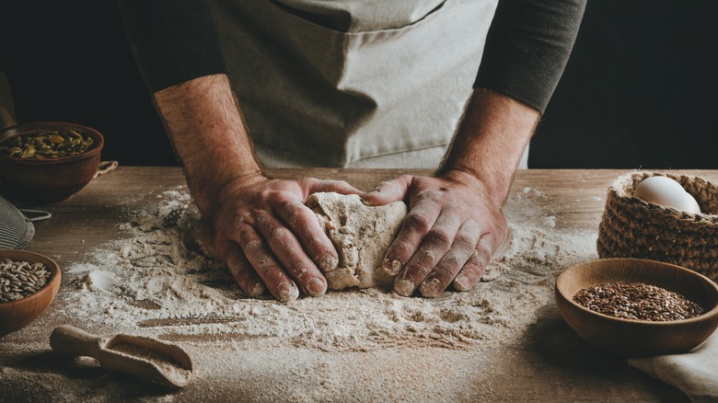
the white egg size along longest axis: 6.0 cm.
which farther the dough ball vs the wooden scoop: The dough ball.
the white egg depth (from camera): 88.1 cm.
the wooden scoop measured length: 11.9 cm.
